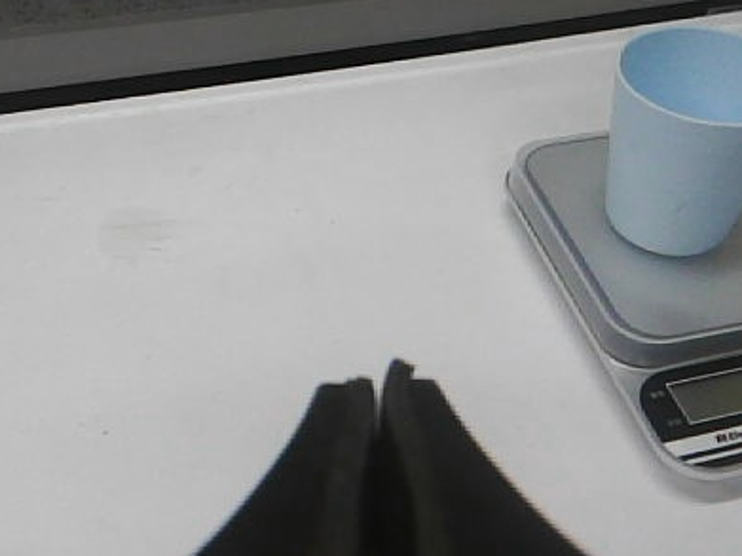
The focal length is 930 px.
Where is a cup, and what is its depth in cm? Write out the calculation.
Location: (704, 97)
Edge pixels: (680, 255), (717, 31)
Apparent span = sqrt((717 - 680)^2 + (255 - 31)^2) = 227 px
Physical span: about 10.2 cm
Depth = focal length * physical span / apparent span = 930 * 10.2 / 227 = 41.8 cm
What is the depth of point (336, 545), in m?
0.080
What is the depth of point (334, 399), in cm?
11.6
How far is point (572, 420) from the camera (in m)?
0.403
